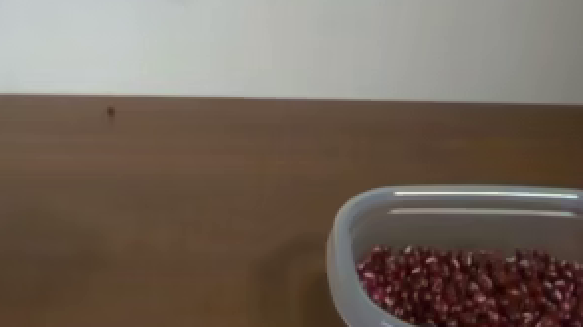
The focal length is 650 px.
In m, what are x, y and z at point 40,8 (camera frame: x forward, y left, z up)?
(0.580, 0.233, 0.143)

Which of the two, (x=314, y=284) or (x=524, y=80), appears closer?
(x=314, y=284)

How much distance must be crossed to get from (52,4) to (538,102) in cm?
47.0

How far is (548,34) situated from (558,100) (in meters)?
0.069

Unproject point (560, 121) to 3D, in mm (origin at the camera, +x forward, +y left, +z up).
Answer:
(609, -244, 38)

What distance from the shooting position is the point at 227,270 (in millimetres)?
394

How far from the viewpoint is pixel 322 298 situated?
0.376m

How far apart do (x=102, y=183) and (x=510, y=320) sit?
0.305m

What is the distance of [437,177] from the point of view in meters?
0.509

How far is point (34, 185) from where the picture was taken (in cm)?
47.0

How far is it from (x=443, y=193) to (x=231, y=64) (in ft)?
1.062

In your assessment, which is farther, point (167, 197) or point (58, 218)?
point (167, 197)

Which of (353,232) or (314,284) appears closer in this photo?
(353,232)

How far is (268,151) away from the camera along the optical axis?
534 mm

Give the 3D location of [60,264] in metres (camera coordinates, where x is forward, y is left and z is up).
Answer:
(0.391, 0.145, -0.063)

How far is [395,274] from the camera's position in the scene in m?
0.327

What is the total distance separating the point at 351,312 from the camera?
0.874ft

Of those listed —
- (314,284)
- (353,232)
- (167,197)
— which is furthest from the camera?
(167,197)

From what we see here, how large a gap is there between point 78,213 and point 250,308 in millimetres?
155

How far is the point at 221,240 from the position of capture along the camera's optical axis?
421mm

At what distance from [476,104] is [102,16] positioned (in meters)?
0.366

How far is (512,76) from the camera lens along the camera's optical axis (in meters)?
0.628

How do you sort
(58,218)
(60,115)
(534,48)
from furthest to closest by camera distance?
(534,48) > (60,115) > (58,218)
